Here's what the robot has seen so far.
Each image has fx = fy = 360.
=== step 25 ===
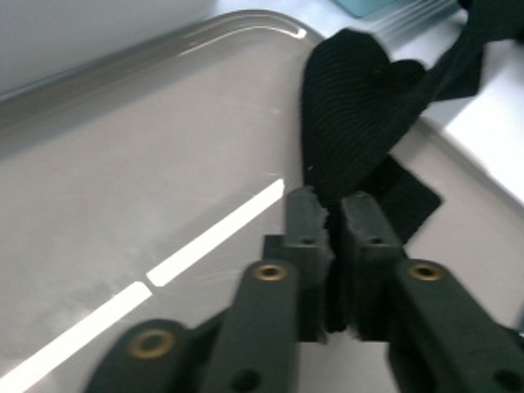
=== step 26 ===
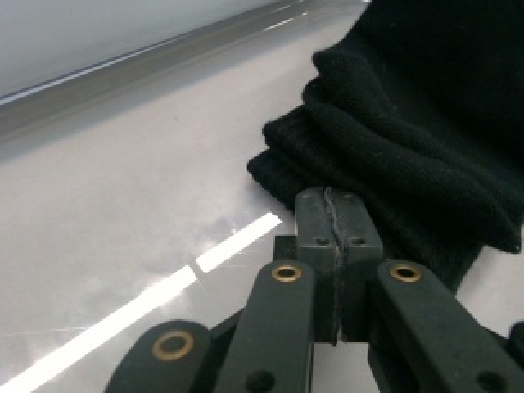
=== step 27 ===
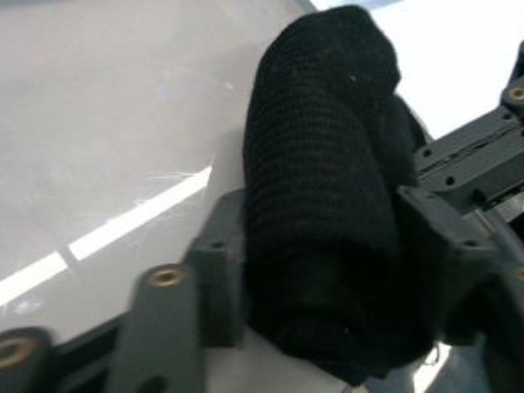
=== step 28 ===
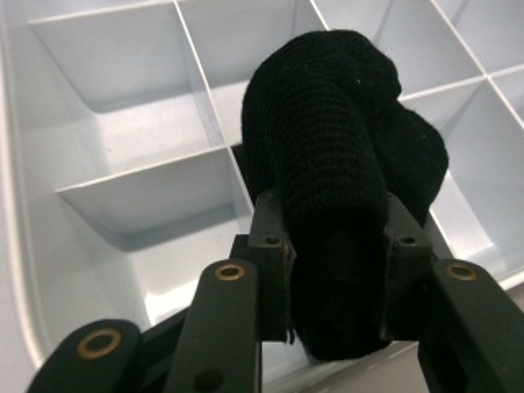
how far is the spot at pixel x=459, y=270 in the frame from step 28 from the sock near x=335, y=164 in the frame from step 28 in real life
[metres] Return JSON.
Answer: {"result_m": 0.033}
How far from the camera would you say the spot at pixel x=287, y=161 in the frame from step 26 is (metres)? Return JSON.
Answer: {"result_m": 0.103}
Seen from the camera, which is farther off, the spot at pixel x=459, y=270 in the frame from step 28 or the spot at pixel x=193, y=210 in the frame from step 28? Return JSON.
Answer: {"result": "spot at pixel x=193, y=210 in the frame from step 28"}
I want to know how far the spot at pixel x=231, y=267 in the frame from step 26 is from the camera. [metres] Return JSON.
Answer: {"result_m": 0.108}
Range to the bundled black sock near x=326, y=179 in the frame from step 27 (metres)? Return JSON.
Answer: {"result_m": 0.078}
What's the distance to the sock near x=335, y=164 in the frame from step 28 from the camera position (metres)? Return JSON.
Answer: {"result_m": 0.078}
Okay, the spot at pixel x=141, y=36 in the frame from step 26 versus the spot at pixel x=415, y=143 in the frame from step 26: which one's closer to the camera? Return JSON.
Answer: {"result": "spot at pixel x=415, y=143 in the frame from step 26"}
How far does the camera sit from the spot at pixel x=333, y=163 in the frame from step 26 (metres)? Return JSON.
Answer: {"result_m": 0.094}
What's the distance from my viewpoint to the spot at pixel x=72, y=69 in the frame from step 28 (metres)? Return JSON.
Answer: {"result_m": 0.172}
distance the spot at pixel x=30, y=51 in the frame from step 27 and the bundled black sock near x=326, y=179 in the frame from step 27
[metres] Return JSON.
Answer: {"result_m": 0.105}
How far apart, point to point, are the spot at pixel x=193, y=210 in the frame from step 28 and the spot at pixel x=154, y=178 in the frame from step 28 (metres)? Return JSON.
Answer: {"result_m": 0.038}
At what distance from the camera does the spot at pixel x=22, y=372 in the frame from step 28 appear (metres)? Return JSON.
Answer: {"result_m": 0.150}
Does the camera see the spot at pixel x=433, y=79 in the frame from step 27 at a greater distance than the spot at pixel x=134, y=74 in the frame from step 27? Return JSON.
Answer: {"result": true}
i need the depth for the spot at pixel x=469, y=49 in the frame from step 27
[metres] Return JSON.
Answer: {"result_m": 0.246}
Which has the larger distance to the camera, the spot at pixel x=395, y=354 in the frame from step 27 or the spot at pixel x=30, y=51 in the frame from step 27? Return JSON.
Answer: {"result": "spot at pixel x=30, y=51 in the frame from step 27"}
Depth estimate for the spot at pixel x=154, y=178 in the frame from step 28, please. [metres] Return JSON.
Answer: {"result_m": 0.132}
